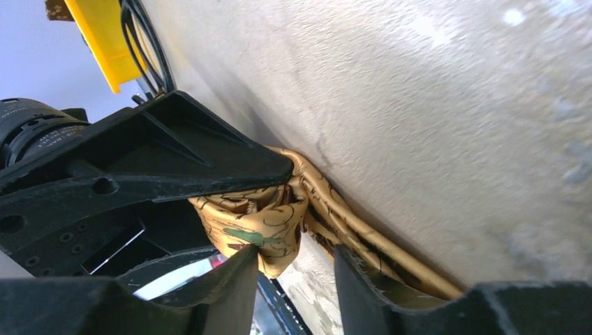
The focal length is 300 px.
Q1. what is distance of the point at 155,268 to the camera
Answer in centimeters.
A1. The point at 155,268 sits about 16.9 centimeters away.

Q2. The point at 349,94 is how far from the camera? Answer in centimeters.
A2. Its depth is about 9.8 centimeters.

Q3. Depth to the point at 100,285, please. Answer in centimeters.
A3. Maybe 3.7 centimeters.

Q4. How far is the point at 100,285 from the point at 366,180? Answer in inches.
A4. Roughly 3.5 inches in a straight line.

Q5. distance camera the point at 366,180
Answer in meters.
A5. Somewhere near 0.111 meters.

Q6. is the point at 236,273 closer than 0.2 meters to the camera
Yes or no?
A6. Yes.

